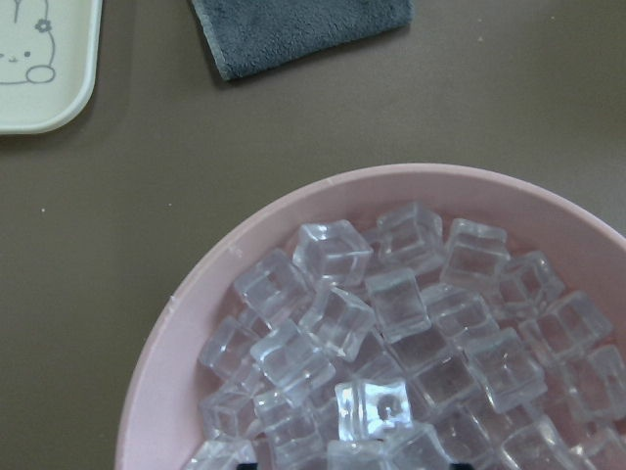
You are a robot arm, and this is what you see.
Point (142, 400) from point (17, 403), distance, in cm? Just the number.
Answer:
14.6
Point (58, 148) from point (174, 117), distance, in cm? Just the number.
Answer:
7.3
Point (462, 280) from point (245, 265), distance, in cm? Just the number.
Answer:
8.8
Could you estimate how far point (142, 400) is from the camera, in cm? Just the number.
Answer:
15.1
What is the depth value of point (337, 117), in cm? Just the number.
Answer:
26.9
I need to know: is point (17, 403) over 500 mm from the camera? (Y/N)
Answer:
N.
